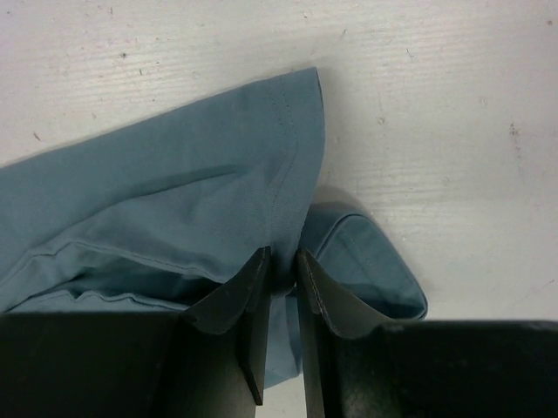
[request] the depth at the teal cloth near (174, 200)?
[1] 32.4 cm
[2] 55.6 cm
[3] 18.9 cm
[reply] 3
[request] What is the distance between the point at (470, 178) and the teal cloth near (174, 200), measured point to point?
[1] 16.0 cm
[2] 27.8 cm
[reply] 1
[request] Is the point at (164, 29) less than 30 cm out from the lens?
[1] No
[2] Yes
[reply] 2
